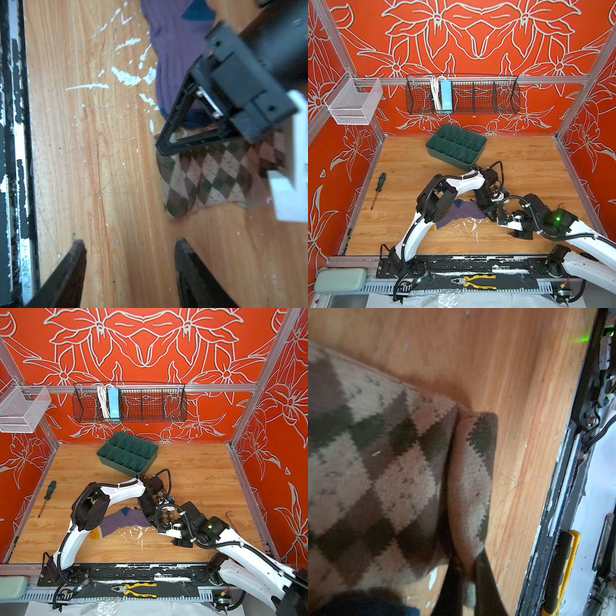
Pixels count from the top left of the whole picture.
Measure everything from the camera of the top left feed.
what's the side-to-side gap from the fingers to the beige argyle sock located at <204, 176>
Use cm. Format: JSON Use signs: + is left. -> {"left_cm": -9.4}
So how far away from us is the beige argyle sock located at <204, 176> in this picture (cm)? Format: JSON -> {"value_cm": 21.5}
